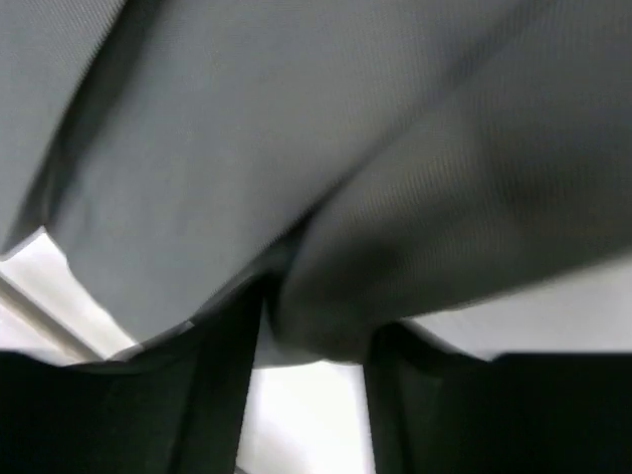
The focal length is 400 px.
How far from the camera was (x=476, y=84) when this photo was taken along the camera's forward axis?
0.077 metres

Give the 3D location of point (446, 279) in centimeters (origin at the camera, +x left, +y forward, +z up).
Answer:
(-3.2, 9.7, -1.1)

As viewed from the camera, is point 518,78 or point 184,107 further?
point 184,107

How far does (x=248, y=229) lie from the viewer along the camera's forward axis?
0.384ft

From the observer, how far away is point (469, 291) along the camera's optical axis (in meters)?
0.098

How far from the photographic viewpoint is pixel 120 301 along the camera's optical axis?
0.542 ft

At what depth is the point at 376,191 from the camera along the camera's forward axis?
3.57 inches

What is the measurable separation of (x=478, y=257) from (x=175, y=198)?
92mm

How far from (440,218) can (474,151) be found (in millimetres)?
16

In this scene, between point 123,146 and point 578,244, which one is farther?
point 123,146

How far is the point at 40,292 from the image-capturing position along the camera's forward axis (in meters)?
0.236

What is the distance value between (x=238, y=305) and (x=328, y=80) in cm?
6.4

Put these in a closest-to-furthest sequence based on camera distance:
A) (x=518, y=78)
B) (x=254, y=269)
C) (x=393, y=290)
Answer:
(x=518, y=78), (x=393, y=290), (x=254, y=269)

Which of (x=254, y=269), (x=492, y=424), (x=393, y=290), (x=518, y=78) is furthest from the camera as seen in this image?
(x=254, y=269)

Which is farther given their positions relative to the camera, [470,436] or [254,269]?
[254,269]

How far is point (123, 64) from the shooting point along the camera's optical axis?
0.104 meters

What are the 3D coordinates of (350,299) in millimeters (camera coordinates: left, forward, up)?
(-10, 111, -18)

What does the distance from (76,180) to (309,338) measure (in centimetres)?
10.1

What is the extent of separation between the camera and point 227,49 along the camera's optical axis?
9.2cm

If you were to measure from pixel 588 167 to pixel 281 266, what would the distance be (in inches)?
3.18

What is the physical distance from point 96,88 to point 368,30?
0.080 metres

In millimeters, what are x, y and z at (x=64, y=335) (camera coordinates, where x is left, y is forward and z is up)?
(167, 263, -66)

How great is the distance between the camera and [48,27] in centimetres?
9.3
